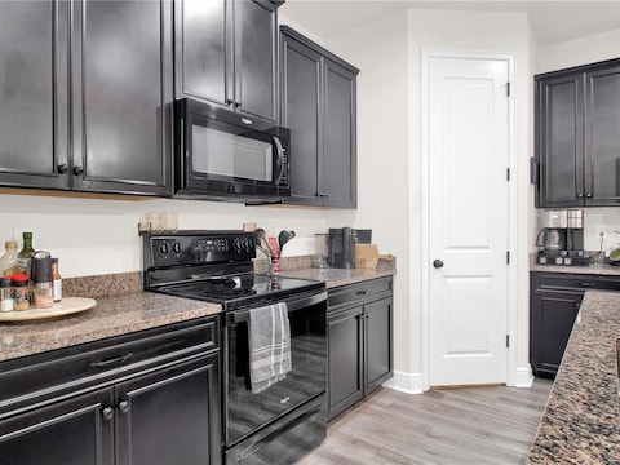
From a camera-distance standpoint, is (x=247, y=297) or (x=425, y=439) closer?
(x=247, y=297)

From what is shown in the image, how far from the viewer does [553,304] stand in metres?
3.26

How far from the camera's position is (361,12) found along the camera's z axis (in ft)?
10.1

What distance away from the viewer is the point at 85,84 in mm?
1486

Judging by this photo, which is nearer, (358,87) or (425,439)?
(425,439)

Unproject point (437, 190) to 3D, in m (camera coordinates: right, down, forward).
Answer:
(0.96, -0.32, 3.11)

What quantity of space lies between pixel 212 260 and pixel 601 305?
1.83m

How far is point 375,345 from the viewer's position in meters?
2.91

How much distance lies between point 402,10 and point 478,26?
1.96 feet

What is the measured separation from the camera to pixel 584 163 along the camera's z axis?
136 inches

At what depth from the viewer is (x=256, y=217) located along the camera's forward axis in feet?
9.24

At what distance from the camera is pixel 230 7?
2.08 meters

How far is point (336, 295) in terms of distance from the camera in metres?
2.50

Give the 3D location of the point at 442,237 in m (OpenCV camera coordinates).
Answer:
(1.00, 0.03, 3.11)

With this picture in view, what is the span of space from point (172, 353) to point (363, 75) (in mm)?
2682

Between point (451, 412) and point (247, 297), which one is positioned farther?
point (451, 412)

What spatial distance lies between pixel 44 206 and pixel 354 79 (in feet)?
8.12

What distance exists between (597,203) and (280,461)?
3.18 meters

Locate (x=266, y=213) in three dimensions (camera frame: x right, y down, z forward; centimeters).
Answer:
(-32, -14, 291)

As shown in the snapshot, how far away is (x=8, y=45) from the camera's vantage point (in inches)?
50.4

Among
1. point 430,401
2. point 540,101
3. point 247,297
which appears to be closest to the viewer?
point 247,297

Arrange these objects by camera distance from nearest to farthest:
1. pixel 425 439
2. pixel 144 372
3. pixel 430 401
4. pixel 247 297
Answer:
pixel 144 372 → pixel 247 297 → pixel 425 439 → pixel 430 401

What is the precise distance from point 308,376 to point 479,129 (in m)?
2.24
